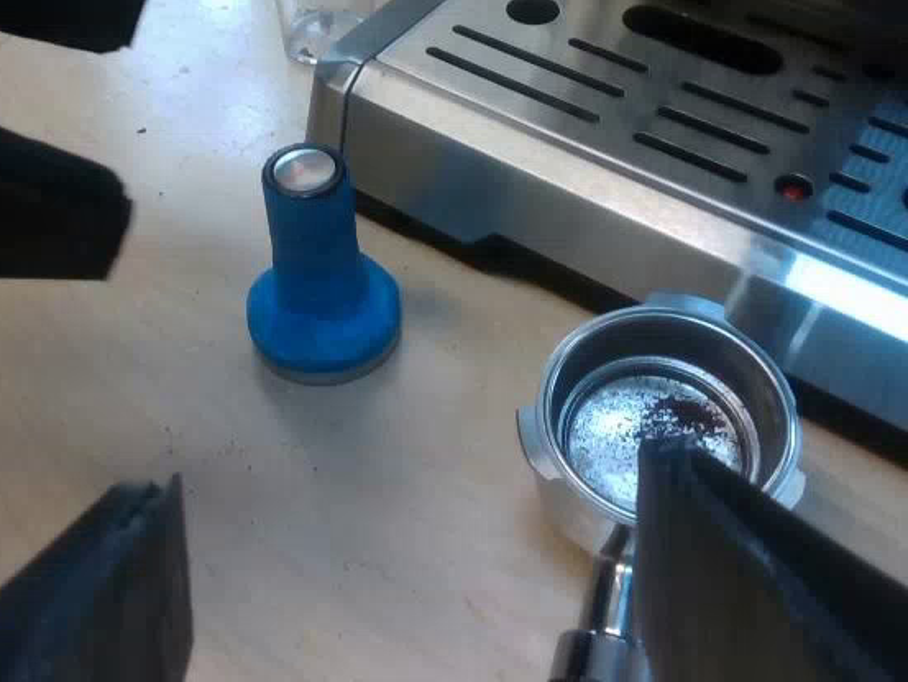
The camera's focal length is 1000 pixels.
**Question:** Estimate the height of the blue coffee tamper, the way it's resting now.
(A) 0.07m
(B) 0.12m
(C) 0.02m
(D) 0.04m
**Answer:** (A)

